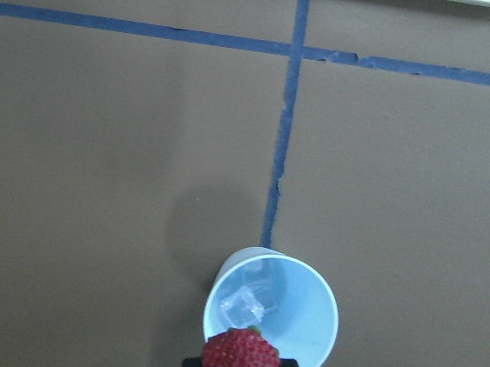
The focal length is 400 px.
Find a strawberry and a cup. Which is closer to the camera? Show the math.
Strawberry: pixel (239, 353), depth: about 14.3 cm
Cup: pixel (303, 316), depth: about 27.0 cm
Depths: 14.3 < 27.0
Closer: strawberry
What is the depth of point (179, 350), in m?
0.314
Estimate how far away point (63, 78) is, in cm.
31.6
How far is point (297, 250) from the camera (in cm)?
31.8
